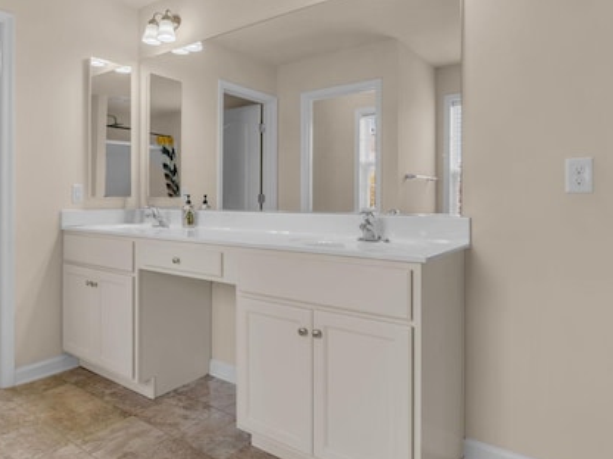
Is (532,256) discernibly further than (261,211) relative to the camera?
No

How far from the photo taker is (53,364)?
255 centimetres

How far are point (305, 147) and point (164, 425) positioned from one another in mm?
1454

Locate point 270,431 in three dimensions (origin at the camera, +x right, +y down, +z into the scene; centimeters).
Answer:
(-14, 77, 176)

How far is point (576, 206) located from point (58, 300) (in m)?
2.61

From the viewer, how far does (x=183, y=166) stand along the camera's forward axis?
9.00 feet

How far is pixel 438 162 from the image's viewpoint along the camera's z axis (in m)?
1.89

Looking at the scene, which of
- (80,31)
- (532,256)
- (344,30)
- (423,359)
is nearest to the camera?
(423,359)

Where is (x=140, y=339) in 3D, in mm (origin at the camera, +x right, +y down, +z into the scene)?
(-828, 544, 2218)

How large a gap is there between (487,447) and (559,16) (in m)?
1.58

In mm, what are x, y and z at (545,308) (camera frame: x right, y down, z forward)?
(835, 275, 1703)

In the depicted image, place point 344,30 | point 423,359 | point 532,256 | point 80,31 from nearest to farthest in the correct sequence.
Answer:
1. point 423,359
2. point 532,256
3. point 344,30
4. point 80,31

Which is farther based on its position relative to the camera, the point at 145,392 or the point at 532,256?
the point at 145,392

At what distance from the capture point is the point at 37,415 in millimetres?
2069

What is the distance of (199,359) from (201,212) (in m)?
0.84

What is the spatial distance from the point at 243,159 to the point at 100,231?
861mm

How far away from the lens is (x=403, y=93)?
1.97 m

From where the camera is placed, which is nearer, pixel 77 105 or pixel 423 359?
pixel 423 359

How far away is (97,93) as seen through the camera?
2679 millimetres

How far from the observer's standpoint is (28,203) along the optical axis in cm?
238

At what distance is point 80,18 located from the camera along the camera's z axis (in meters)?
2.58

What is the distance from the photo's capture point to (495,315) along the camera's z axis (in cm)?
179

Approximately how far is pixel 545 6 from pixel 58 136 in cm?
244
